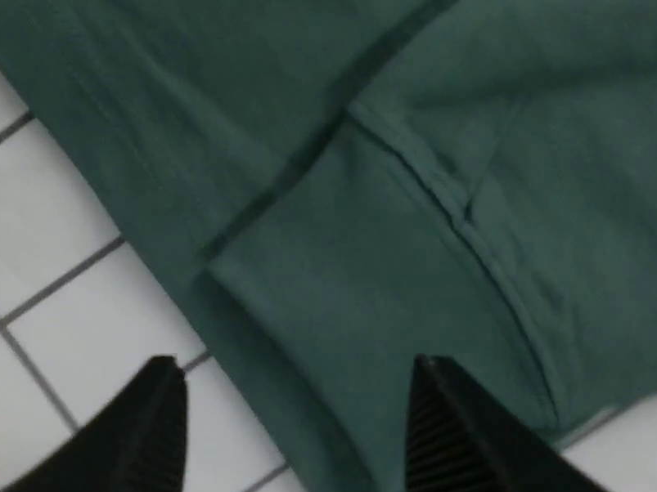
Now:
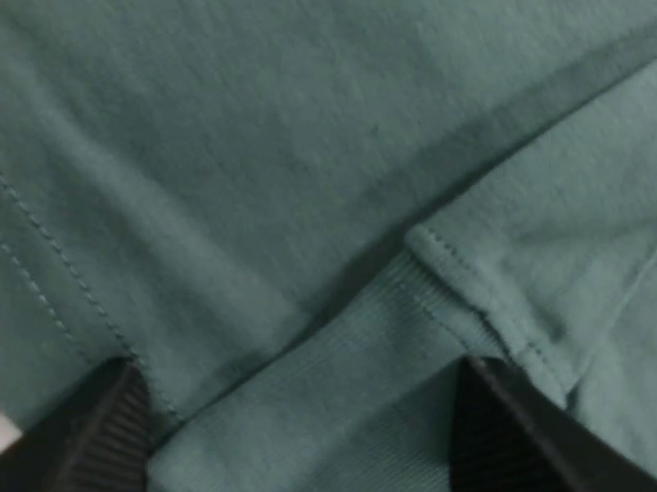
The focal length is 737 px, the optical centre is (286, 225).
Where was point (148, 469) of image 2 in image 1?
on the gripper
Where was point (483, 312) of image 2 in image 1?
[400, 153]
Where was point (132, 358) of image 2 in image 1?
[191, 199]
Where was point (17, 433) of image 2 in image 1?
[132, 250]
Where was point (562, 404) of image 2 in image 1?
[456, 215]
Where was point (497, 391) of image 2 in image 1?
on the gripper
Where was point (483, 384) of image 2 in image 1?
on the gripper
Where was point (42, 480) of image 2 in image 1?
on the gripper
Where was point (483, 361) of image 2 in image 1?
on the gripper
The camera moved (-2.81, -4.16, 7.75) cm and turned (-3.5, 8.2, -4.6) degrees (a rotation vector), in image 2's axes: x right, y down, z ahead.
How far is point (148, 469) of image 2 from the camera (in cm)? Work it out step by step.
Same point in image 1: it moves with the camera, so can't triangulate
Depth ≈ 11.4 cm
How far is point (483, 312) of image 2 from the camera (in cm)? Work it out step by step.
Same point in image 1: (400, 153)
Lens distortion: small
Without the rotation = (400, 153) rotated by (3.5, -8.2, 4.6) degrees = (301, 114)
Parallax in y = 114 - 312 = -198 px
Pixels from centre = 114 - 225 = -111 px
Depth = (focal length · move down - pixels from centre · move ahead) / parallax = (737 · (-4.16) - (-111) · 7.75) / (-198) = (-3065.92 - (-860.25)) / (-198) = -2205.67 / (-198) = 11.1 cm
